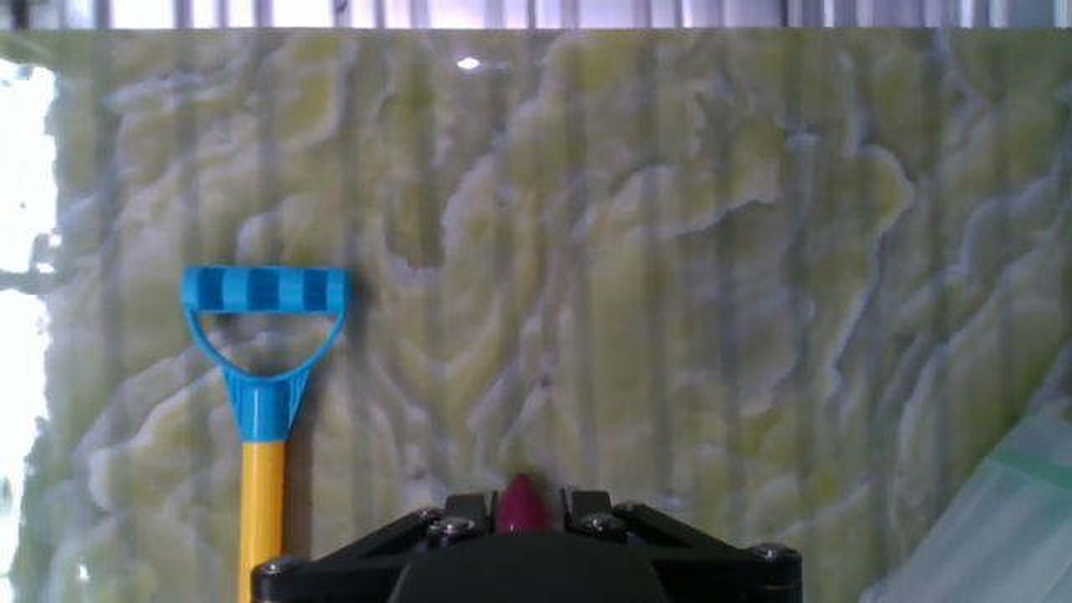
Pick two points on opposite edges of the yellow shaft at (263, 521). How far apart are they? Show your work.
Actual size ≈ 1.9 cm
Edge pixels: (242, 521), (282, 522)
Apparent size = √((282 - 242)² + (522 - 521)²) = 40 px
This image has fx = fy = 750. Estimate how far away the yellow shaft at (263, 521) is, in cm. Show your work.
Distance = focal length · actual size / apparent size = 750 · 1.9 / 40 = 35.6 cm
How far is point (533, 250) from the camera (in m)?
0.401
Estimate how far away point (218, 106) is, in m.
0.386
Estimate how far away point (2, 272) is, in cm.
37.6
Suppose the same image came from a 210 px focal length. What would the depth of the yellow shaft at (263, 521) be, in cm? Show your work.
Distance = focal length · actual size / apparent size = 210 · 1.9 / 40 = 10.0 cm
